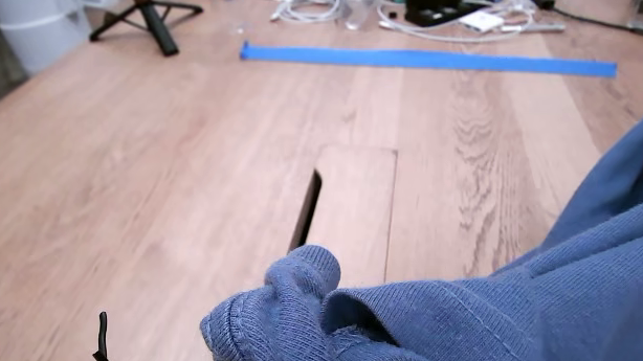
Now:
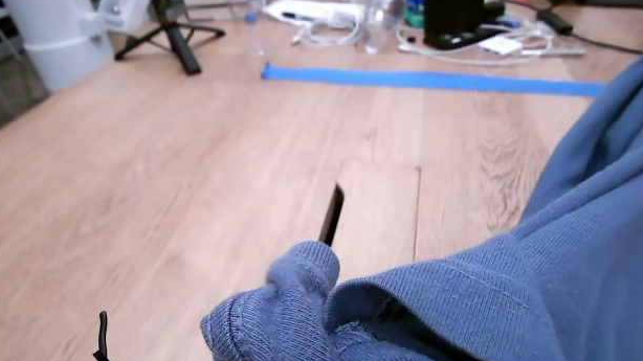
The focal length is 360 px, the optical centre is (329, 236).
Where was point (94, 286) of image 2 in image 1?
[76, 277]
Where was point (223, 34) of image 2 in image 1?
[201, 10]
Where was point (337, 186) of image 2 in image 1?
[316, 172]
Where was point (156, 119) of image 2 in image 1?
[133, 104]
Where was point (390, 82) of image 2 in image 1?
[370, 61]
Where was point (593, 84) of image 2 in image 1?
[572, 61]
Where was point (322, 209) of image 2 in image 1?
[300, 195]
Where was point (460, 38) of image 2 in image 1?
[441, 13]
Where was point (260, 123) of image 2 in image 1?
[238, 107]
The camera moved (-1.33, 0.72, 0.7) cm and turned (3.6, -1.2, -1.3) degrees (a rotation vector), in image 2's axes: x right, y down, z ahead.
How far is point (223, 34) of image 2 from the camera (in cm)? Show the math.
In image 1: (201, 10)
Lens distortion: small
Without the rotation = (201, 10) rotated by (-3.6, 1.2, 1.3) degrees = (219, 39)
Shift in y = 39 - 34 = 5 px, too small to triangulate
Depth by eye ≈ 73.6 cm
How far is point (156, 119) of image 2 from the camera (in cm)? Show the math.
In image 1: (133, 104)
Lens distortion: small
Without the rotation = (133, 104) rotated by (-3.6, 1.2, 1.3) degrees = (149, 126)
Shift in x = 149 - 156 = -7 px, too small to triangulate
Depth by eye ≈ 49.7 cm
